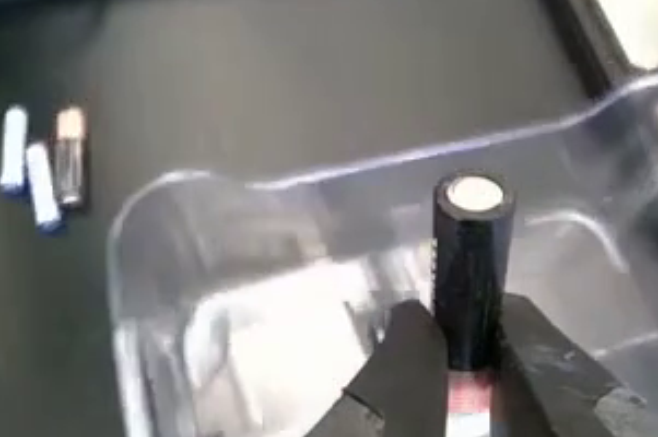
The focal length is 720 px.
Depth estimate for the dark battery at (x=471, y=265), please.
It's roughly 9.1 centimetres from the lens.
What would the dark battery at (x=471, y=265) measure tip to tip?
Probably 2.5 centimetres.
